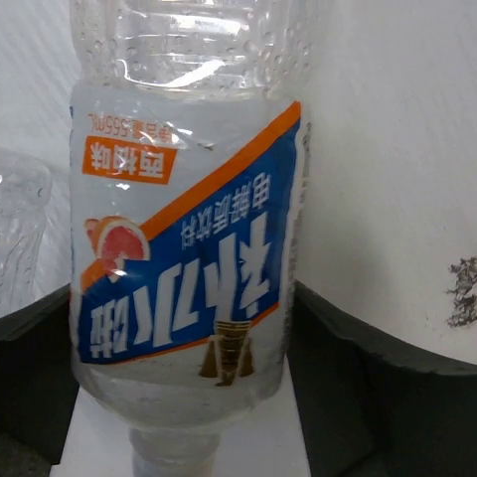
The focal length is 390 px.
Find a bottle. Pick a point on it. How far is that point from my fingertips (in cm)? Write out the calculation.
Where the fingertips would meet: pixel (187, 285), depth ≈ 14.9 cm
Bottle: pixel (188, 159), depth ≈ 8.4 cm
Forward = object depth − fingertip depth = 8.4 − 14.9 = -6.5 cm
Right of the fingertips ≈ 0.3 cm
Down from the fingertips ≈ -3.6 cm
Total distance = √(forward² + right² + down²) = √((-6.5)² + 0.3² + (-3.6)²) = 7.4 cm
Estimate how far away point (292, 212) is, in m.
0.09
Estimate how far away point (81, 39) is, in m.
0.14
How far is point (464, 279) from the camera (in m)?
0.16
